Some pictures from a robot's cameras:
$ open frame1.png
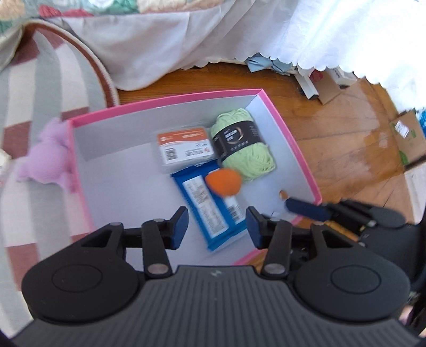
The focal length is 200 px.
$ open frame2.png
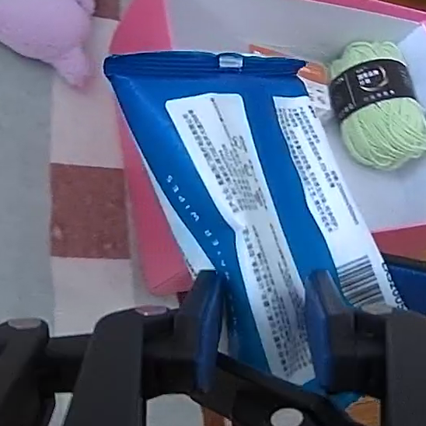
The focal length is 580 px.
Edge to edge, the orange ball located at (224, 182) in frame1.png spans 1.8 in.
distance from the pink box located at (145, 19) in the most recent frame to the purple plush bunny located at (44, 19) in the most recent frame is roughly 3.2 in
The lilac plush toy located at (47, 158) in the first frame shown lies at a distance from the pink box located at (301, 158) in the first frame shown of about 14.3 in.
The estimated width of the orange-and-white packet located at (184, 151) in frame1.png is 2.3 in.
